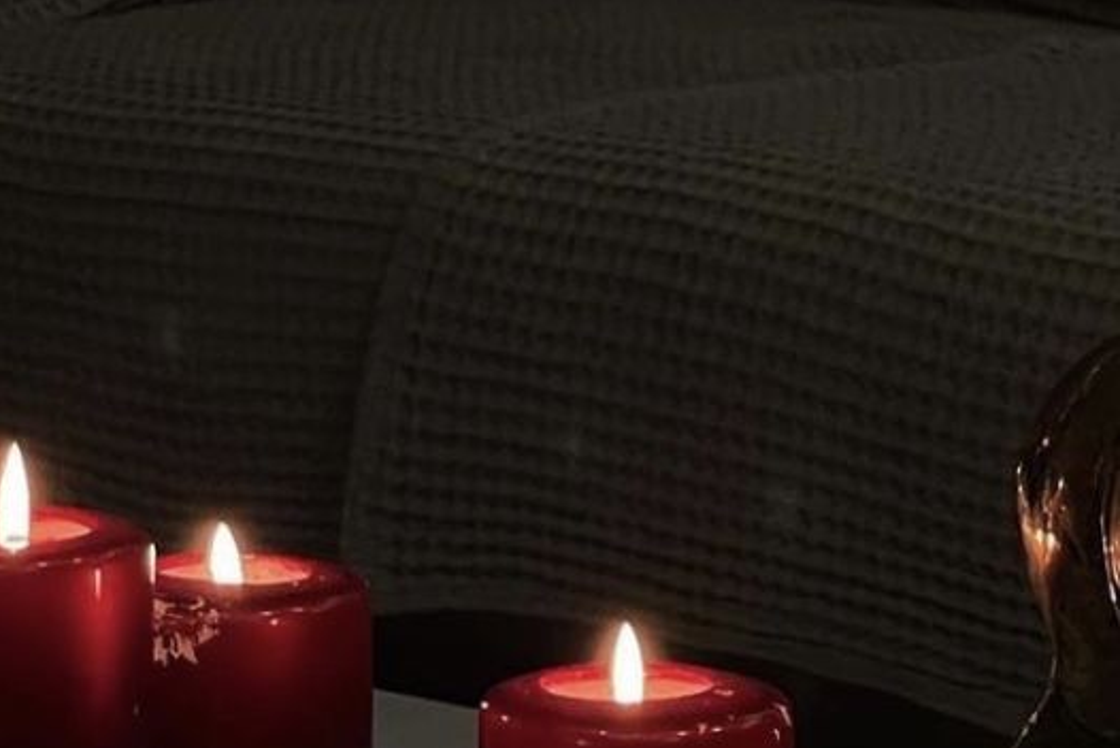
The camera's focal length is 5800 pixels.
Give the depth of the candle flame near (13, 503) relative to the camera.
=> Roughly 133 centimeters from the viewpoint.
